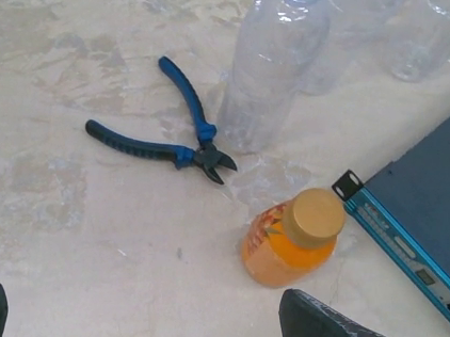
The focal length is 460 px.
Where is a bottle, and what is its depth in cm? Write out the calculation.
Position in the image: (292, 234)
Edges: (275, 205), (313, 269)
Size in the image = √((313 - 275)² + (269 - 205)²) = 74 px
Physical size ≈ 5.6 cm
Distance = focal length · physical size / size in the image = 460 · 5.6 / 74 = 34.8 cm
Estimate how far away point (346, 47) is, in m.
0.427
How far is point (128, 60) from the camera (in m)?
0.499
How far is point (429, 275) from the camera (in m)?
0.408
